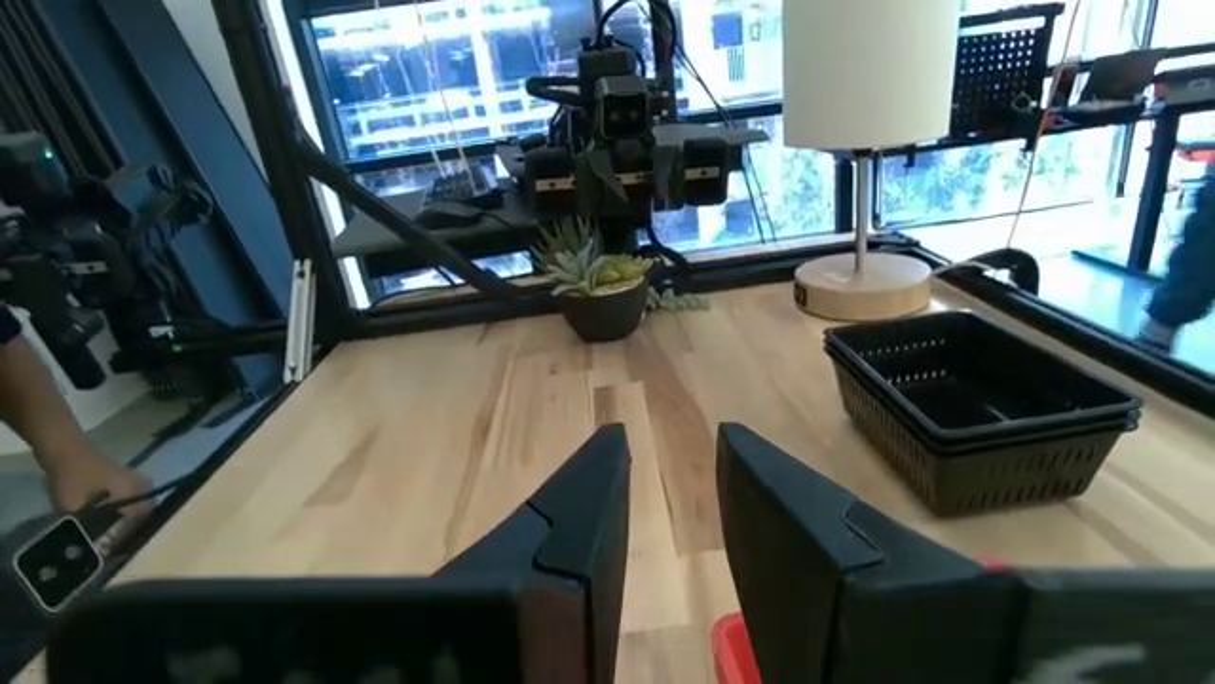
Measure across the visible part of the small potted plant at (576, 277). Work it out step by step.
Real span ≈ 13.7 cm
Endpoints: (533, 253), (642, 315)
Span in the image = sqrt((642 - 533)^2 + (315 - 253)^2) = 125 px
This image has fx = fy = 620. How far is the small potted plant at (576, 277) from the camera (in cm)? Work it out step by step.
Depth = focal length * real span / span in the image = 620 * 13.7 / 125 = 68.0 cm
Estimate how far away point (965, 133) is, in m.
2.348
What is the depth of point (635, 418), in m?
0.500
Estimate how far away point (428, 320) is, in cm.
76.3
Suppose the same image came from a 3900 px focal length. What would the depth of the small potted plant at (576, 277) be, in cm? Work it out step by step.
Depth = focal length * real span / span in the image = 3900 * 13.7 / 125 = 427.4 cm
